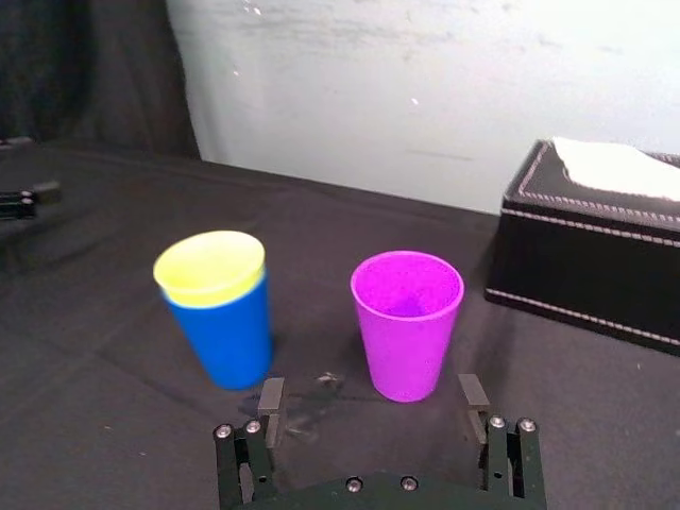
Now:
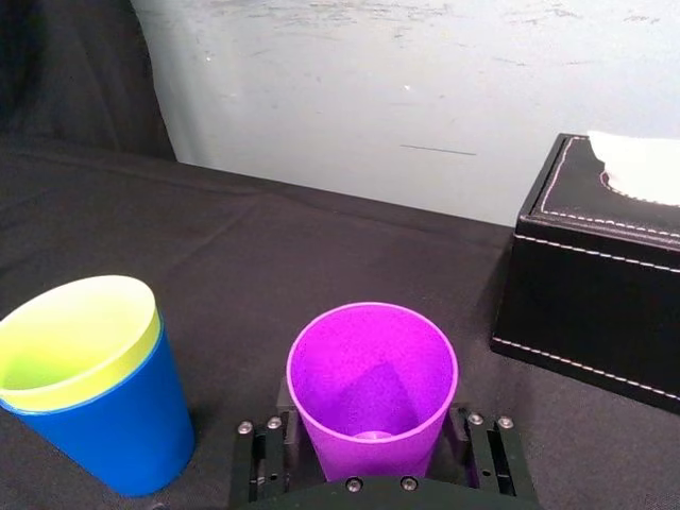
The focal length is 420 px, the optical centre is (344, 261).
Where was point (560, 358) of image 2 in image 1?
[535, 302]
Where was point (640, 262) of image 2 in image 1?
[586, 228]
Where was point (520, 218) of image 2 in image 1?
[505, 198]
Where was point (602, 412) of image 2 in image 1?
[564, 337]
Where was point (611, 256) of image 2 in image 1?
[566, 223]
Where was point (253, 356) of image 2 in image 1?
[306, 305]
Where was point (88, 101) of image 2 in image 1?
[128, 110]
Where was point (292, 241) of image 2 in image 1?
[326, 225]
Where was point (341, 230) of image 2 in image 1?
[365, 217]
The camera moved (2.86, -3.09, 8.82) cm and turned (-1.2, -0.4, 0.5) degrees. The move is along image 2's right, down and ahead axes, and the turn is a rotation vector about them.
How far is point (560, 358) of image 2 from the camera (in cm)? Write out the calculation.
In image 1: (535, 302)
Lens distortion: small
With the camera's turn undone = (535, 302) rotated by (1.2, 0.4, -0.5) degrees = (539, 292)
Disparity in y = 292 - 358 = -66 px
Pixels from centre = 292 - 261 = 31 px
Depth = (focal length × move down - pixels from centre × move ahead) / disparity = (420 × (-3.09) - 31 × 8.82) / (-66) = (-1297.8 - 273.42) / (-66) = -1571.22 / (-66) = 23.8 cm
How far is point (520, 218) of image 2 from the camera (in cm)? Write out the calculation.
In image 1: (505, 198)
Lens distortion: small
With the camera's turn undone = (505, 198) rotated by (1.2, 0.4, -0.5) degrees = (508, 187)
Disparity in y = 187 - 218 = -31 px
Pixels from centre = 187 - 261 = -74 px
Depth = (focal length × move down - pixels from centre × move ahead) / disparity = (420 × (-3.09) - (-74) × 8.82) / (-31) = (-1297.8 - (-652.68)) / (-31) = -645.12 / (-31) = 20.8 cm
